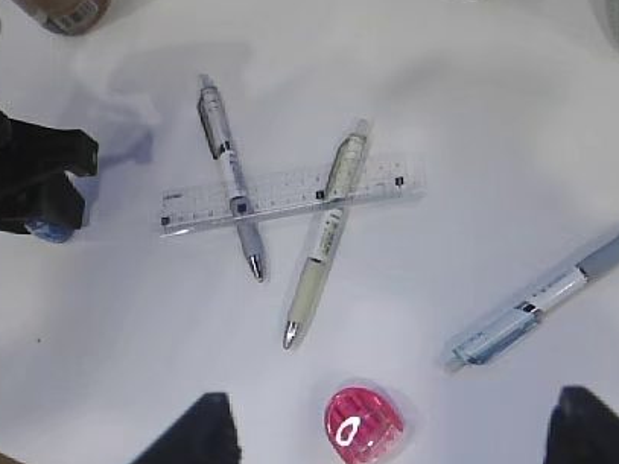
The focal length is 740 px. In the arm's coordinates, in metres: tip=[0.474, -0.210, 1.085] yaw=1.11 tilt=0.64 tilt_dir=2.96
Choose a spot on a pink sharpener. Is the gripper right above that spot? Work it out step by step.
Pink sharpener: at (365, 429)
Spot straight below the gripper: (489, 397)
Gap right in the image: about -0.066 m
Gap up in the image: about -0.016 m
Image right, in the arm's axes = (cos(yaw), sin(yaw)) = (cos(1.11), sin(1.11)) = (0.445, 0.896)
Image up, in the arm's axes = (-sin(yaw), cos(yaw)) = (-0.896, 0.445)
Move = gap right * image right + gap up * image up = -0.066 * (0.445, 0.896) + (-0.016) * (-0.896, 0.445) = (-0.015, -0.066) m
New position = tip + move = (0.474, -0.210) + (-0.015, -0.066) = (0.459, -0.276) m
Distance to move = sqrt((-0.015)^2 + (-0.066)^2) = 0.068 m
Lined up (within 0.02 m)? 0.068 >= 0.02, so no
